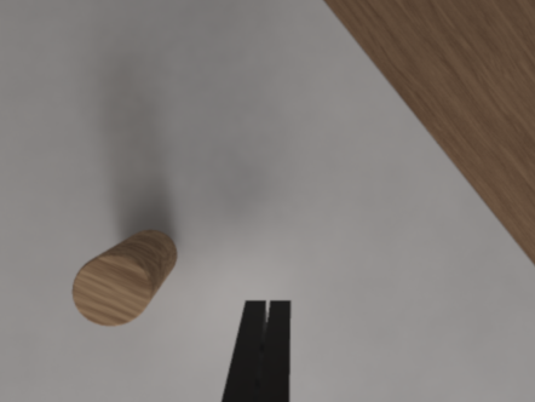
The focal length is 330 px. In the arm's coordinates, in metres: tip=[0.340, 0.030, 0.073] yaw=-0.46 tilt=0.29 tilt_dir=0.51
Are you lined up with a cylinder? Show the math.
Cylinder: pixel (124, 279)
Spot straight below the gripper: (256, 259)
Offset right in the image: about -0.066 m
Offset up in the image: about 0.012 m (measured parallel to the ground, though from here the point appears below the landing spot)
Image right, in the arm's axes = (cos(yaw), sin(yaw)) = (cos(-0.46), sin(-0.46)) = (0.896, -0.444)
Image up, in the arm's axes = (-sin(yaw), cos(yaw)) = (0.444, 0.896)
Move = offset right * image right + offset up * image up = -0.066 * (0.896, -0.444) + 0.012 * (0.444, 0.896) = (-0.054, 0.040) m
New position = tip + move = (0.340, 0.030) + (-0.054, 0.040) = (0.286, 0.070) m
Length of the move = sqrt((-0.054)^2 + 0.040^2) = 0.067 m
Lined up (within 0.02 m)? 0.067 >= 0.02, so no
